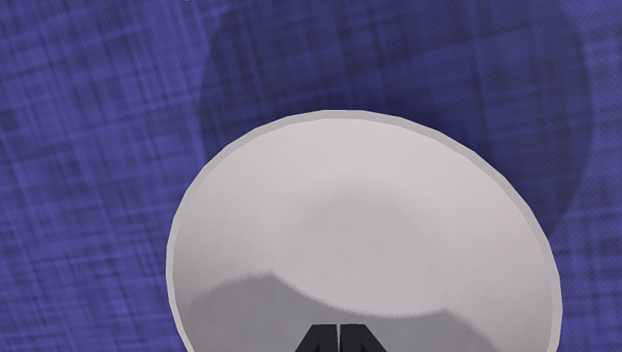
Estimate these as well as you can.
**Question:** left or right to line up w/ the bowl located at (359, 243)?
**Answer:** Easy: right.

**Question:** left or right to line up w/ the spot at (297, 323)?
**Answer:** Easy: left.

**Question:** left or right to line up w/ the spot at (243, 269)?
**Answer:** Easy: left.

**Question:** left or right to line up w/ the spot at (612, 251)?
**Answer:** Easy: right.

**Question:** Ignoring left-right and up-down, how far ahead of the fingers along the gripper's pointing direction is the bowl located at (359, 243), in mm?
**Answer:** 100 mm more.

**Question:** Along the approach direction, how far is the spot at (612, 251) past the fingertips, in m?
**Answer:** About 0.083 m, forward only.

